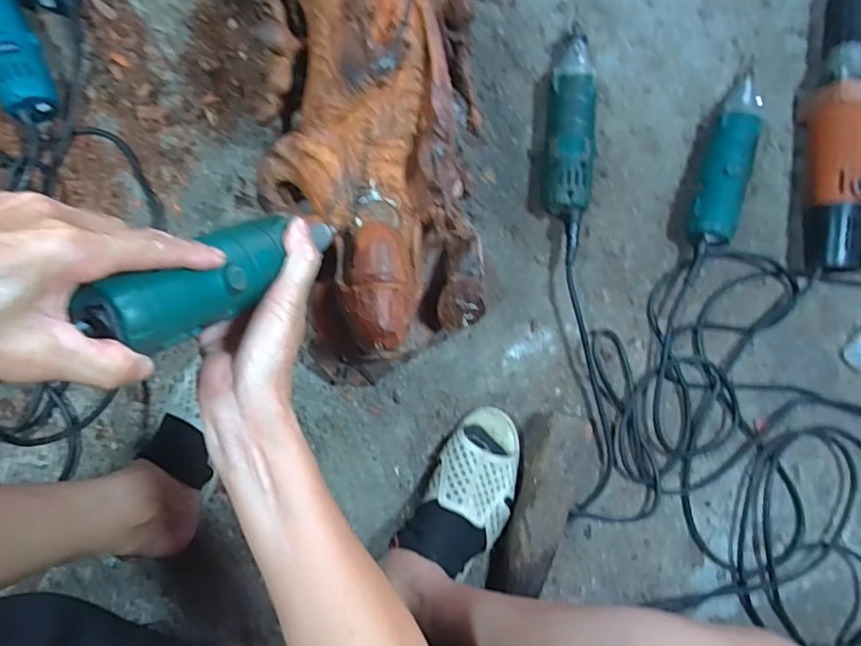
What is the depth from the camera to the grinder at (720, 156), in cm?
58.9
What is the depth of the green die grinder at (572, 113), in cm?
58.3
